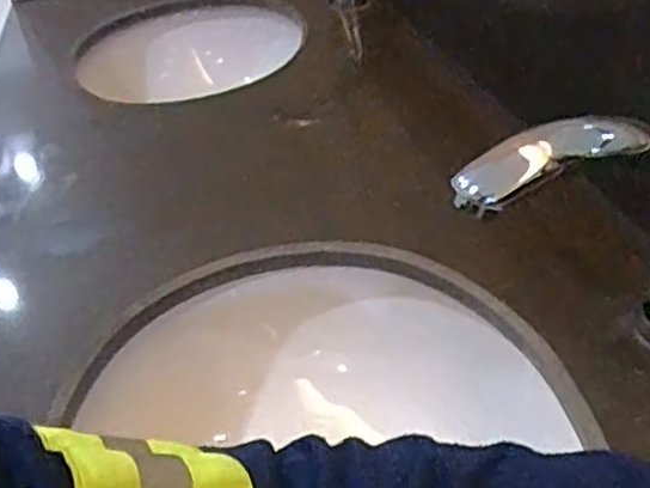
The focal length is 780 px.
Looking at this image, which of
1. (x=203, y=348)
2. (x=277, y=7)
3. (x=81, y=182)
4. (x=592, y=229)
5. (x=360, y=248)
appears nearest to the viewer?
(x=360, y=248)

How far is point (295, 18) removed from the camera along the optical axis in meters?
1.349

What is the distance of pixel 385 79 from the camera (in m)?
1.089

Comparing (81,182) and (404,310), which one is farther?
(81,182)

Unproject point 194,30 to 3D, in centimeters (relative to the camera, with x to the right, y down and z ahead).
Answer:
(-23.3, -37.9, 140.2)

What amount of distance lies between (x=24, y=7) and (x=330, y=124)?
30.83 inches

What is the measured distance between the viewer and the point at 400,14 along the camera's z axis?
1.055 metres

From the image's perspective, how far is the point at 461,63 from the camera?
109.6 centimetres

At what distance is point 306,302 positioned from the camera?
696 mm

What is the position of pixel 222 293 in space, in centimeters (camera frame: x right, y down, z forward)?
(-8.8, 4.3, 68.2)

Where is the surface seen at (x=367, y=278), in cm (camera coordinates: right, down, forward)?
(3.7, 3.0, 67.9)

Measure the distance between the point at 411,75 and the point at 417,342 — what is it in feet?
1.615

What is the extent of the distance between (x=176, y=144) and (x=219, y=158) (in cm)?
6.3

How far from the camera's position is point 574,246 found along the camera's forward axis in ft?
3.085

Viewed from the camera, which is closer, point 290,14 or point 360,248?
point 360,248

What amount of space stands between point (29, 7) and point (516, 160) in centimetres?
137.2

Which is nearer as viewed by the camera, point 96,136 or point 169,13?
point 96,136

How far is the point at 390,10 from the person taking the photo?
1061 mm

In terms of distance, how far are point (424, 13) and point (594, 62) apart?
0.257 metres

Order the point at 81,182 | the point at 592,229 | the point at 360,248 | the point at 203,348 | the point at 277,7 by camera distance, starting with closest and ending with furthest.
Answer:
1. the point at 360,248
2. the point at 203,348
3. the point at 592,229
4. the point at 81,182
5. the point at 277,7

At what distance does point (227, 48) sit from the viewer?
1412 millimetres

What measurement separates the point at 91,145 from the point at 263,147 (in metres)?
0.228

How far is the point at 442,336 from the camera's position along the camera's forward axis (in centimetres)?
71.5
